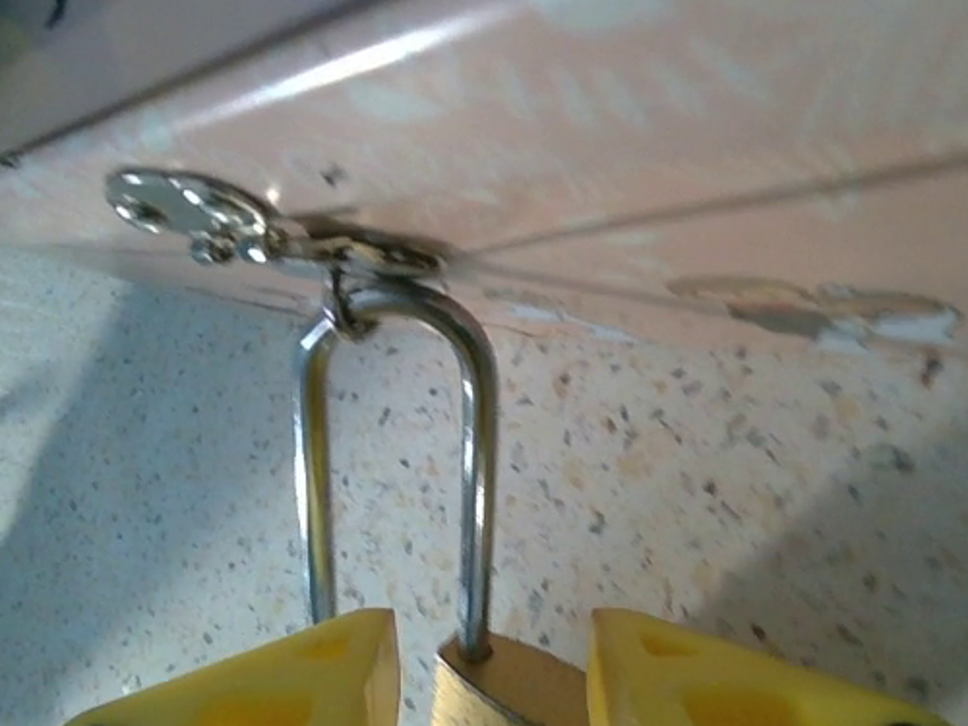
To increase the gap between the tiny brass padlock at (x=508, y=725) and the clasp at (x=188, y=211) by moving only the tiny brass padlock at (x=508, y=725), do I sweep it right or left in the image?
right
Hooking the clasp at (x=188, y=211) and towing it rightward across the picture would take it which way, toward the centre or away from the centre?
toward the centre
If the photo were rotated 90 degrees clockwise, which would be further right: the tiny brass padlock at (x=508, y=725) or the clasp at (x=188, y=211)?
the clasp
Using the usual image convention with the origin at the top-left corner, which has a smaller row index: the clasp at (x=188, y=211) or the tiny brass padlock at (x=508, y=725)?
the clasp
